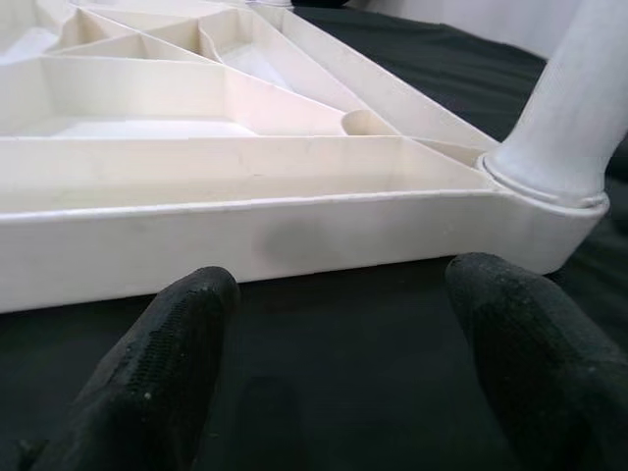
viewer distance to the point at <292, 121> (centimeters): 22.4
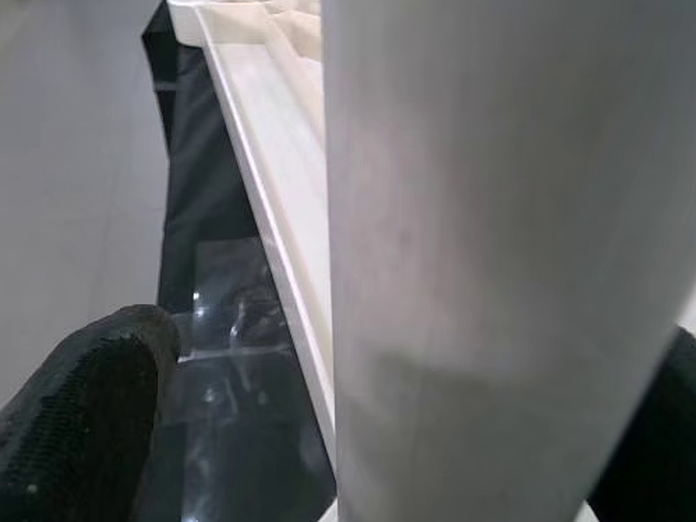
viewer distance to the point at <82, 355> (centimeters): 7.3
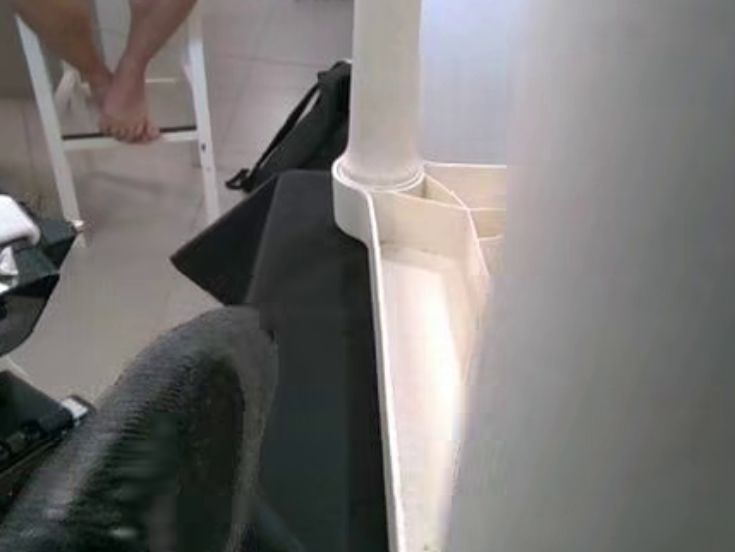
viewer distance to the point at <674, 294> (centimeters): 6.7
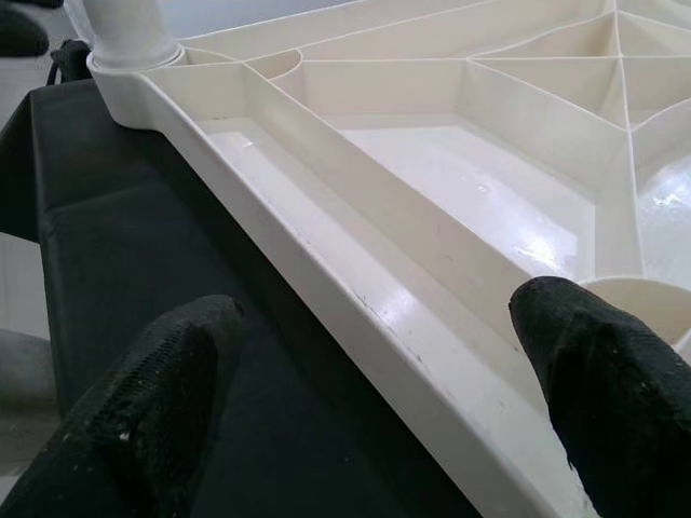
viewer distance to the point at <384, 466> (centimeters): 13.0
